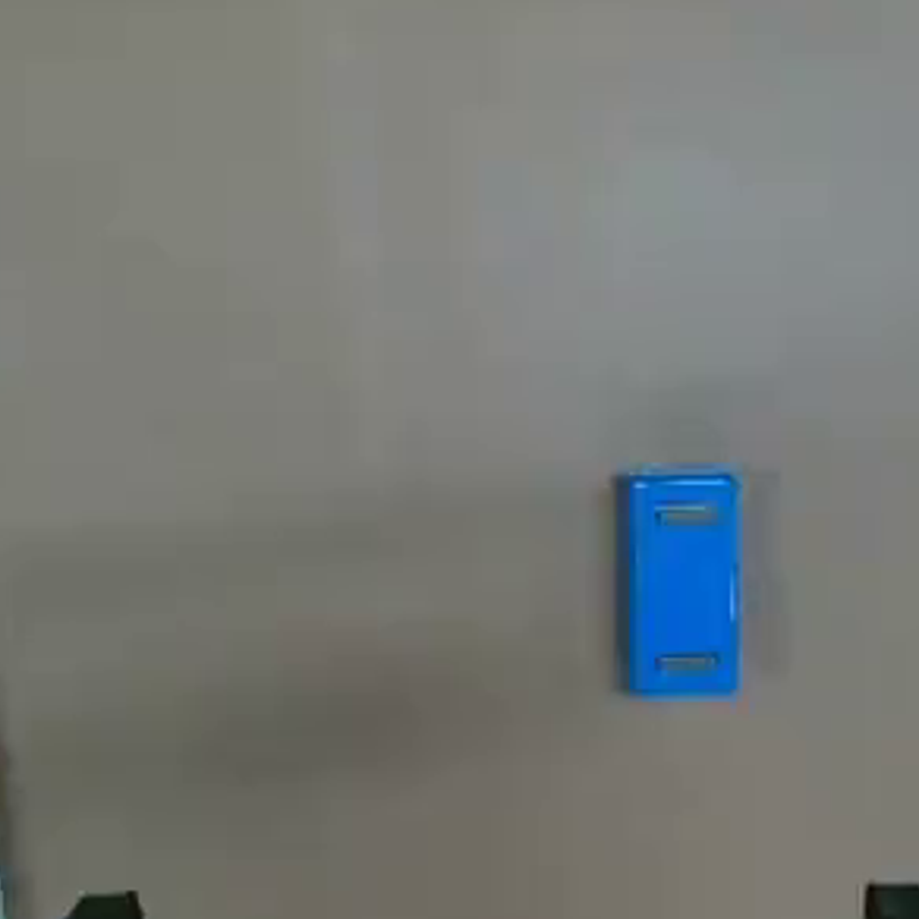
Input: Compared to 0.02 m, is the blue eraser seen at (681, 517) wider?
1) Yes 2) No
Output: 1) Yes
Input: How long do you think the blue eraser seen at (681, 517) is?
1) 0.241 m 2) 0.161 m 3) 0.108 m 4) 0.072 m
Output: 3) 0.108 m
